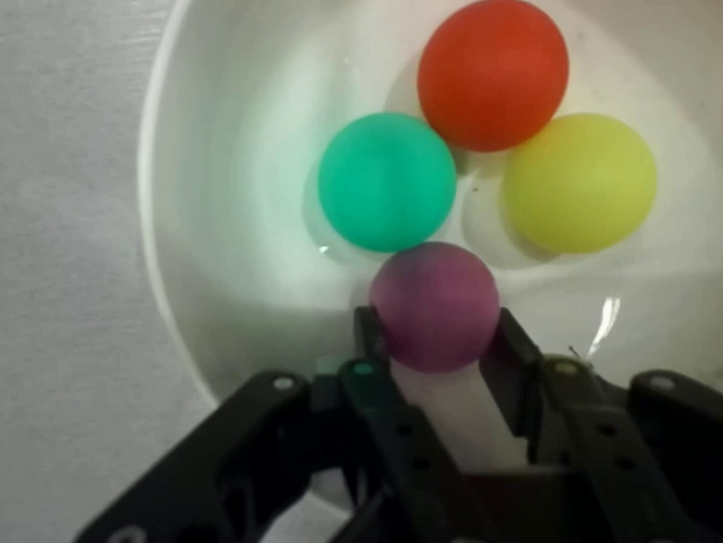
### Distance of the spot at column 581, row 239 from the lens?
160 mm

### Distance of the spot at column 340, row 111 from the lens?
169 mm

### Need depth of the spot at column 690, row 338 from the camera.
174 mm

### Please compute the straight-line distance between the spot at column 581, row 239 and the spot at column 690, row 338.
49 mm

### Give me the range from the camera to the spot at column 603, row 366.
186 mm

### From the viewpoint of this shot, is the spot at column 111, row 256 under 400 mm away? Return a boolean.
True

### How far into the scene is the spot at column 626, row 136, counting from the camera?
154 mm

### Give me the depth of the spot at column 83, row 457.
218 mm

